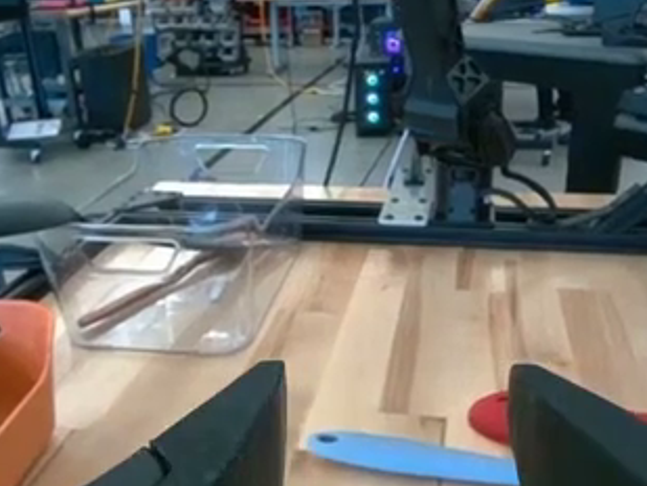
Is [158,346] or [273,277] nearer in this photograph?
[158,346]

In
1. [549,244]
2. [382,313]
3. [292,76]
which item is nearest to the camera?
[382,313]

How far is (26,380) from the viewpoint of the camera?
1.387ft

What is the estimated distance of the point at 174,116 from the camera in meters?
4.465

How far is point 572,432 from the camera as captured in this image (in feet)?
0.265

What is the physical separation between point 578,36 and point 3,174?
3715 millimetres

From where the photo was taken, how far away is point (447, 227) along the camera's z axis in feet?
2.206

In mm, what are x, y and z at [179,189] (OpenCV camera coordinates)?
(-166, -61, 790)

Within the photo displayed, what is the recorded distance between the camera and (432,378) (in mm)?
463

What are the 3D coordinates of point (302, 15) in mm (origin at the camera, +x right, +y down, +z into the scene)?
(-143, -1583, 4817)

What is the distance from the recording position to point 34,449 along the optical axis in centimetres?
38.8

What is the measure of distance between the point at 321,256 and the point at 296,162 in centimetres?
12.2

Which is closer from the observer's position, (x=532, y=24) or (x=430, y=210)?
(x=430, y=210)

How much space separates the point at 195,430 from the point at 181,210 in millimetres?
689

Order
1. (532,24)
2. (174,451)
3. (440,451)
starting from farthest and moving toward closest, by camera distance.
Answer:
(532,24) > (440,451) > (174,451)

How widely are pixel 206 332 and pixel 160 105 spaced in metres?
4.337

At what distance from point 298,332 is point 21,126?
13.870 ft

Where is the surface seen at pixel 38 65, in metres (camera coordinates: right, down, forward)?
(-1.742, -1.080, 4.231)

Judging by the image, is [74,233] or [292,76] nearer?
[74,233]

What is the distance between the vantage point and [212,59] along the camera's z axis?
481.7 cm

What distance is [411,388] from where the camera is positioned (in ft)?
1.487

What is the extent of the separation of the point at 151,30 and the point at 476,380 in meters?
4.698

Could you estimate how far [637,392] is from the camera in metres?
0.437
